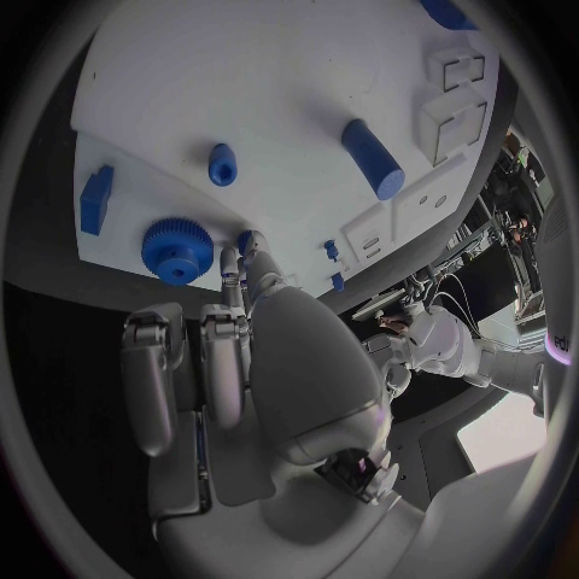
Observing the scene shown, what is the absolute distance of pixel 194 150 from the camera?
0.193 ft

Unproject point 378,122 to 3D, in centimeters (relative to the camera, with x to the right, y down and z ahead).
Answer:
(5.6, -8.1, 6.9)

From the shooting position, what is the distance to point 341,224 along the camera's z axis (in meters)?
0.165

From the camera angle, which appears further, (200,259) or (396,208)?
(396,208)

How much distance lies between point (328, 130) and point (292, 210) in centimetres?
5.7

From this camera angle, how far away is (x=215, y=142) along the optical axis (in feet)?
0.198

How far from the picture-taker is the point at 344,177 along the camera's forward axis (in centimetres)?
10.5

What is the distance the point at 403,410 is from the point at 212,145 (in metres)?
3.635

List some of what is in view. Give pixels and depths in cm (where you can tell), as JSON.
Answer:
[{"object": "blue block", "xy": [95, 199]}, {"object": "blue gear", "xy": [179, 250], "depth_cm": 10.5}, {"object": "small blue peg", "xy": [222, 164], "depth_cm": 5.8}, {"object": "blue cylinder", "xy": [370, 158], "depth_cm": 6.0}]

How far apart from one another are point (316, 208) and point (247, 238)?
0.193ft

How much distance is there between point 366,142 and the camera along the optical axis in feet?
0.200

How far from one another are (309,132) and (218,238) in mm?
95

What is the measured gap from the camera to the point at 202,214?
10.3cm

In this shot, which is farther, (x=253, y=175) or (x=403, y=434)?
(x=403, y=434)

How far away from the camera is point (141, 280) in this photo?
0.136 m

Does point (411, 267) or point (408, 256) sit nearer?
point (408, 256)

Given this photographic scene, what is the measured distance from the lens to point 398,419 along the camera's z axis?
2.230m

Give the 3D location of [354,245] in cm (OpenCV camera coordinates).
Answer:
(8.9, -4.6, 19.6)
